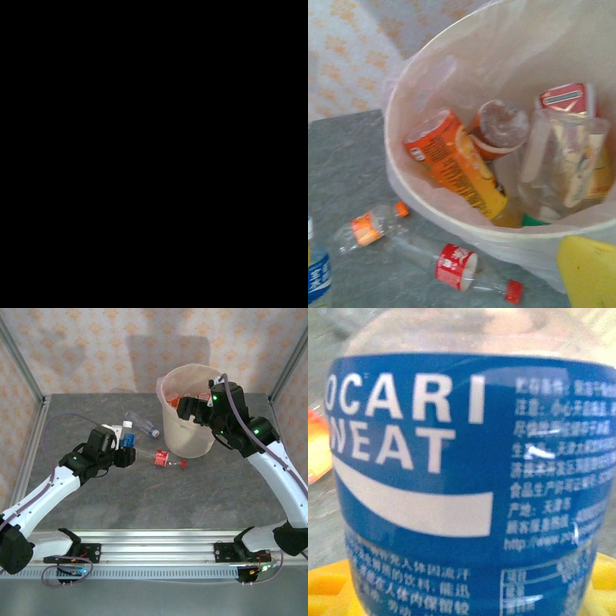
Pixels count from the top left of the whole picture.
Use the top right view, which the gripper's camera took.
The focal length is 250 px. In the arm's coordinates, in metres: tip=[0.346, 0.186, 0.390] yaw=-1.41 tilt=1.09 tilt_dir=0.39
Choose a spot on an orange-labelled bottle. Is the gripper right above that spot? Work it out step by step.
Orange-labelled bottle: pixel (369, 226)
Where the gripper would land: (529, 299)
Error right in the picture: about -0.271 m
Error up in the picture: about 0.129 m
Picture right, in the arm's axes = (cos(yaw), sin(yaw)) = (cos(-1.41), sin(-1.41)) = (0.160, -0.987)
Picture up, in the arm's axes = (-sin(yaw), cos(yaw)) = (0.987, 0.160)
Move = error right * picture right + error up * picture up = -0.271 * (0.160, -0.987) + 0.129 * (0.987, 0.160) = (0.084, 0.288) m
New position = tip + move = (0.346, 0.186) + (0.084, 0.288) = (0.430, 0.474) m
Distance to move = sqrt(0.084^2 + 0.288^2) = 0.300 m
Lined up (within 0.02 m)? 0.300 >= 0.02, so no
